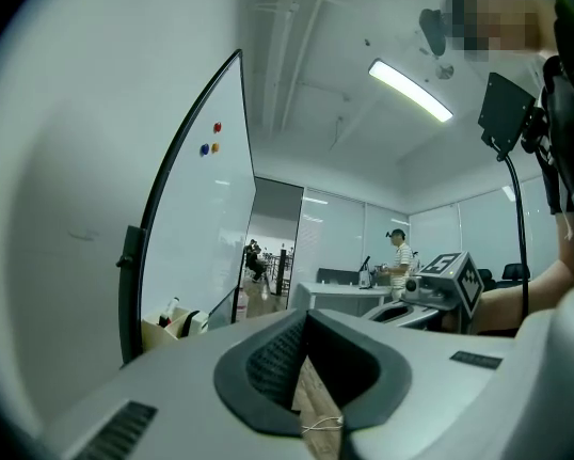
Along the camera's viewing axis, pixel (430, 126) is 177 centimetres out.
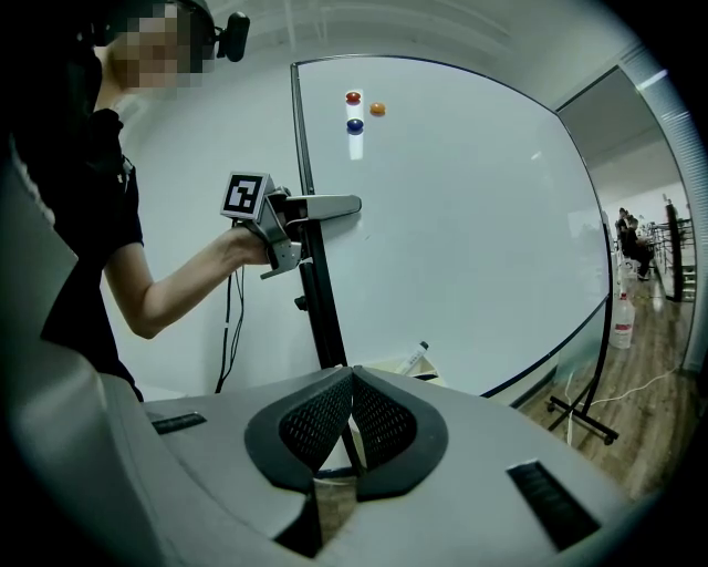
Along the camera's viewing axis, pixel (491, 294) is 25 centimetres out.
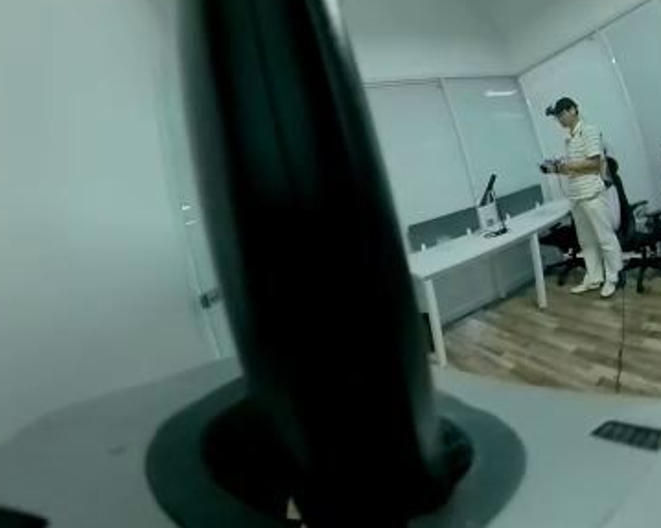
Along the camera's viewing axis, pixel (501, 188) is 245 centimetres out.
